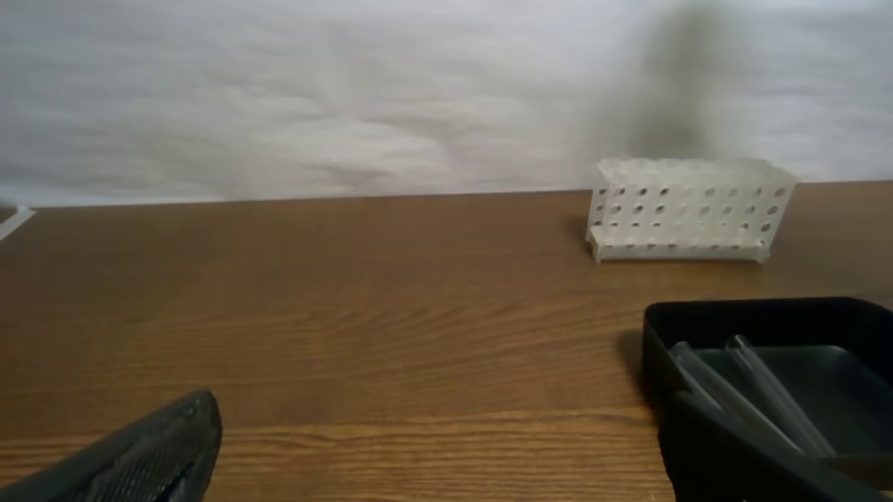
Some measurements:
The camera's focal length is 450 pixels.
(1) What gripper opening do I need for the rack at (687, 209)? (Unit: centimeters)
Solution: 10.4 cm
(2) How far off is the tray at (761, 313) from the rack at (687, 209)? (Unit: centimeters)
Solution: 14.2 cm
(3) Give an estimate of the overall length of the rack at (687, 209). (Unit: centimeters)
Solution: 18.8 cm
